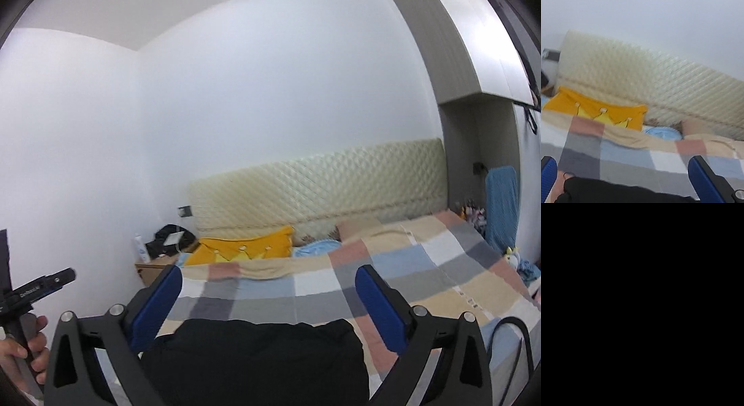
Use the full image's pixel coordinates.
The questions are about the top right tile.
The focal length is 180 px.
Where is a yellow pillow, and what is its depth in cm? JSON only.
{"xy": [596, 108], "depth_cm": 110.4}
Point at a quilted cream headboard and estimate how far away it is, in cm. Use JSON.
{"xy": [655, 79], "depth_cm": 120.4}
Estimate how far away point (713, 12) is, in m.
1.09
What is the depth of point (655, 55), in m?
1.16
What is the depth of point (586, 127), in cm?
92.7
